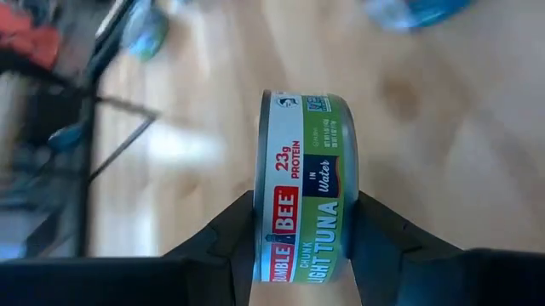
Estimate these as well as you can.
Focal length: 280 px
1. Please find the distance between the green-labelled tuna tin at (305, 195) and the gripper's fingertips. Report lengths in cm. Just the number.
2.6
